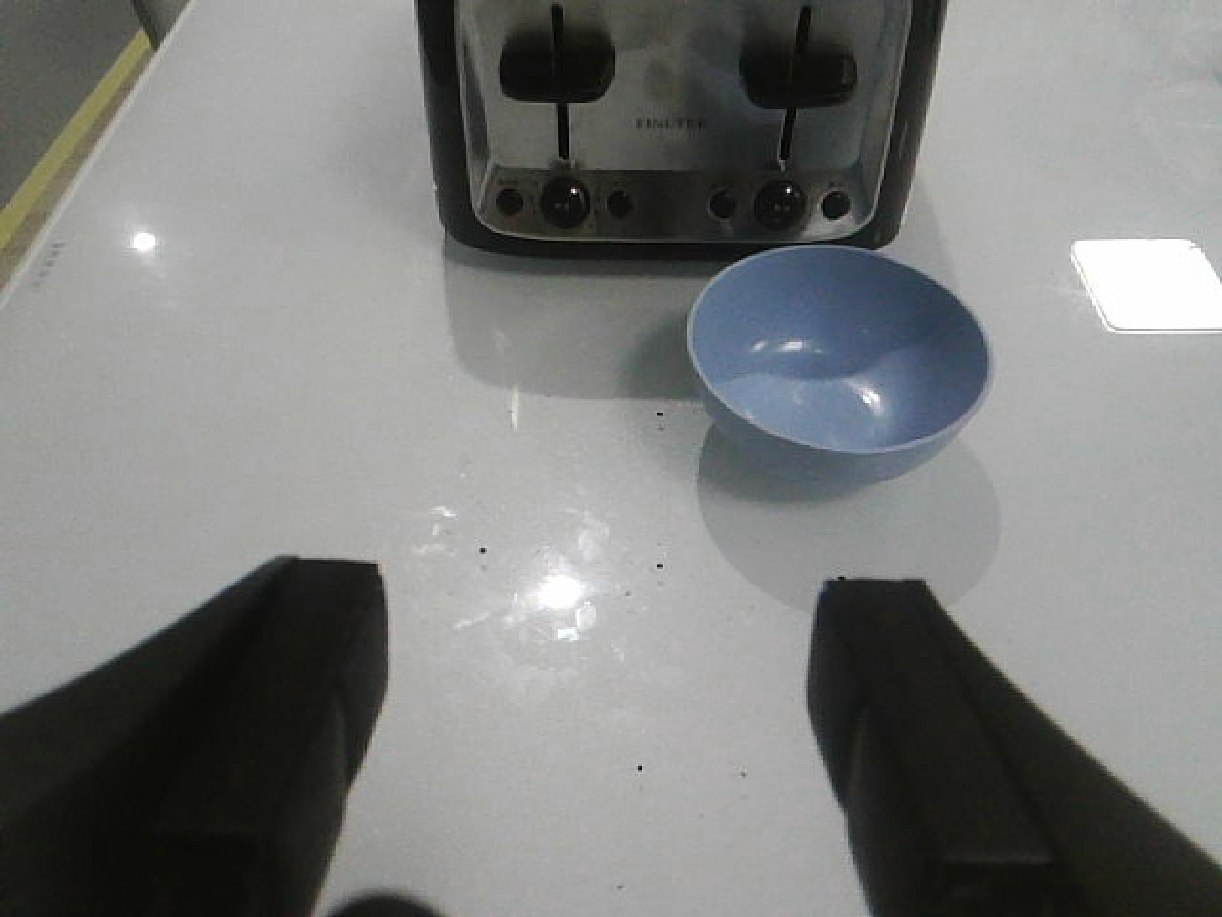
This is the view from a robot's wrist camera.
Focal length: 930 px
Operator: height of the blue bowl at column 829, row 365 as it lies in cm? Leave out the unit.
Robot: 6
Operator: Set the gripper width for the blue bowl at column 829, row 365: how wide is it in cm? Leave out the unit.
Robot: 13
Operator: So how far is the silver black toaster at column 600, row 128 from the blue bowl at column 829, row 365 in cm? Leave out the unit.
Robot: 17
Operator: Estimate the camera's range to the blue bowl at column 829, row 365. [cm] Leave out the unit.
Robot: 48
